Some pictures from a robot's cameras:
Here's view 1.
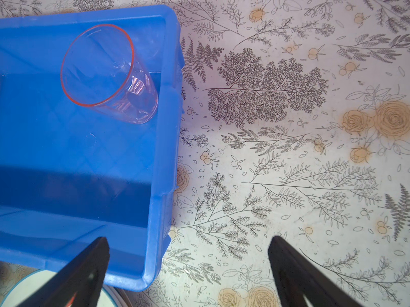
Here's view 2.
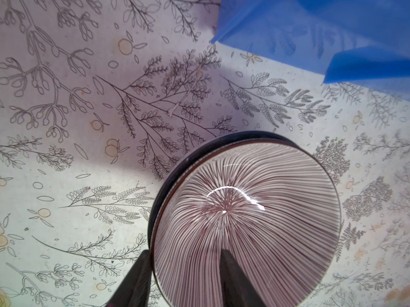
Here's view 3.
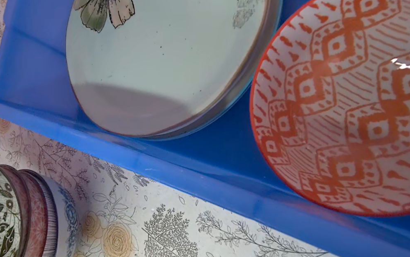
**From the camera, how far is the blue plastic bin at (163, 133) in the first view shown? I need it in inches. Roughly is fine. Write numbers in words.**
Six inches

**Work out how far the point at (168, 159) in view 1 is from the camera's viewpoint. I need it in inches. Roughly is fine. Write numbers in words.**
Six inches

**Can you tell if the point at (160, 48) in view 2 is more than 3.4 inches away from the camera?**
Yes

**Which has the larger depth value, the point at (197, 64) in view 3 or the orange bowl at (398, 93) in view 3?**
The point at (197, 64) in view 3

